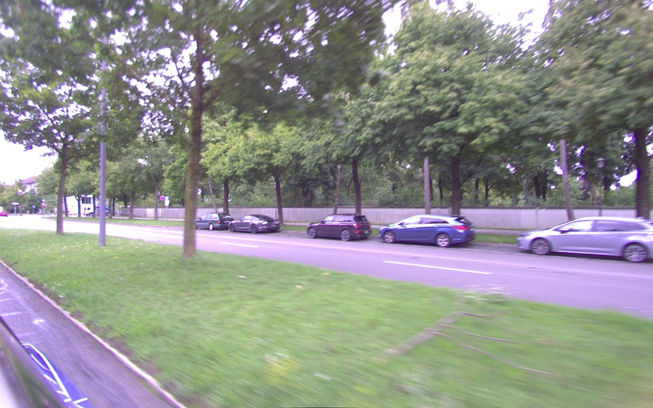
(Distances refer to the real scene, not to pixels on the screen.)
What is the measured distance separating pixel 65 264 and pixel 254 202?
4301cm

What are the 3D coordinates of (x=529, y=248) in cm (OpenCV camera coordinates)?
(811, 171, 1322)

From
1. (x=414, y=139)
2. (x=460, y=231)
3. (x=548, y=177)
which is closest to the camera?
(x=460, y=231)

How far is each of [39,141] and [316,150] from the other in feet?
41.9

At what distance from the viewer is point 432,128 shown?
15969 millimetres

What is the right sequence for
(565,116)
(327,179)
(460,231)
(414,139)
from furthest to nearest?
(327,179), (414,139), (460,231), (565,116)

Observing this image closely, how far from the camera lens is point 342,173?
40770 mm

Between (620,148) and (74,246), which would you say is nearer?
(74,246)

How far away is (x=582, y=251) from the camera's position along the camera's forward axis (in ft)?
39.6

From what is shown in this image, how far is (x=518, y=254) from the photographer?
43.7 ft

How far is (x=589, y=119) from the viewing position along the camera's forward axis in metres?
12.2

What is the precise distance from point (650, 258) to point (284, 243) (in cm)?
1384

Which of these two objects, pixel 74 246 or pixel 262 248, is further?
pixel 262 248

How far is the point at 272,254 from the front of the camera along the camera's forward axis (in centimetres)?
1203

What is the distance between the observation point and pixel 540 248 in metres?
12.9

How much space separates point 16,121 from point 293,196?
127 ft

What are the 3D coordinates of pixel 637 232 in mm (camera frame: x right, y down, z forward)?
(10408, 944, 11156)

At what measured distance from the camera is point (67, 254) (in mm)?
9784

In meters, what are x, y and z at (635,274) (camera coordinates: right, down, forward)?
(7.98, 1.78, 8.62)

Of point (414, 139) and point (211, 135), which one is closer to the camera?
point (414, 139)

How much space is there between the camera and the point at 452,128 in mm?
15351

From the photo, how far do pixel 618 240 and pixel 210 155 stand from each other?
25.0 m

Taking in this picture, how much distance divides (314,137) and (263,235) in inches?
299
